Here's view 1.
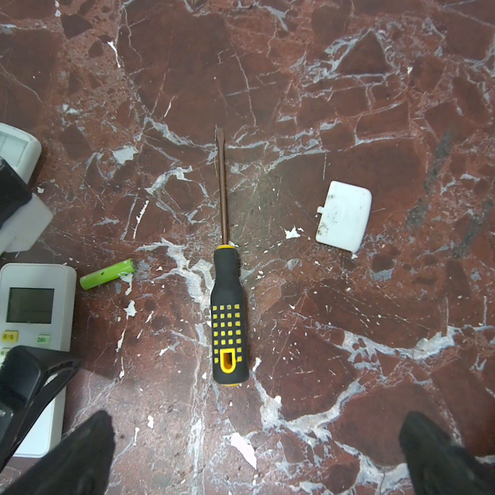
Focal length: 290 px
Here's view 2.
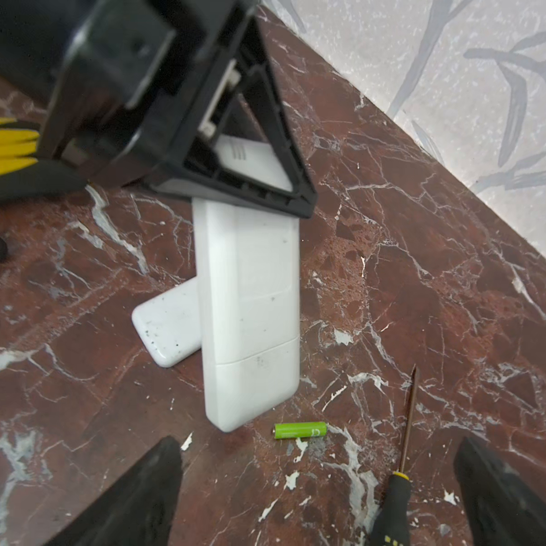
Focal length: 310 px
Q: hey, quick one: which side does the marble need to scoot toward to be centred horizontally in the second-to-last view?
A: left
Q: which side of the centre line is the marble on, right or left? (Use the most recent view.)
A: left
